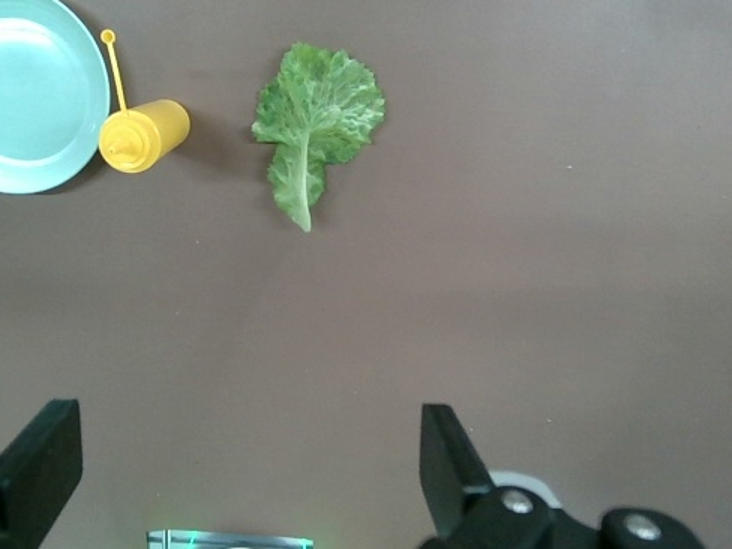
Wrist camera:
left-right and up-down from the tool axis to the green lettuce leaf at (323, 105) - right 0.04 m, then up 0.11 m
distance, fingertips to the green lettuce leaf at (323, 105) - 0.42 m
